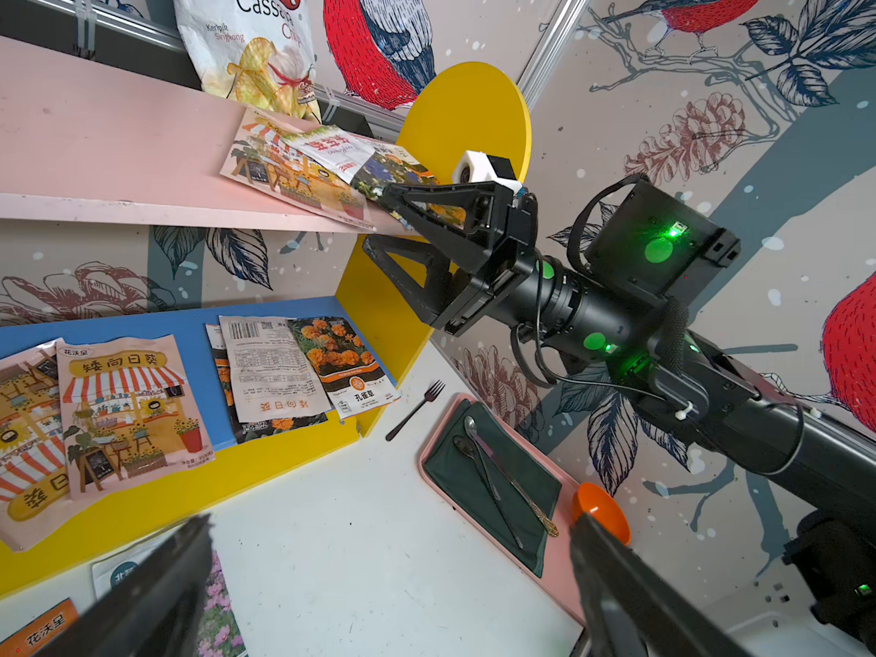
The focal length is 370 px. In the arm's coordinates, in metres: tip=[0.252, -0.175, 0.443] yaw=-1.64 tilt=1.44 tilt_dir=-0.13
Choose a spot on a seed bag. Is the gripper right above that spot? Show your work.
Seed bag: pixel (265, 165)
Spot straight below the gripper: below the image
Gap right in the image ≈ -0.096 m
Gap up in the image ≈ 0.244 m
Image right, in the arm's axes = (cos(yaw), sin(yaw)) = (cos(-1.64), sin(-1.64)) = (-0.069, -0.998)
Image up, in the arm's axes = (-sin(yaw), cos(yaw)) = (0.998, -0.069)
Move = gap right × image right + gap up × image up = -0.096 × (-0.069, -0.998) + 0.244 × (0.998, -0.069) = (0.250, 0.079) m
Goal = tip + move = (0.252, -0.175) + (0.250, 0.079) = (0.502, -0.096) m
Distance to move = √(0.250² + 0.079²) = 0.262 m
Lined up (within 0.02 m)? 0.262 ≥ 0.02, so no
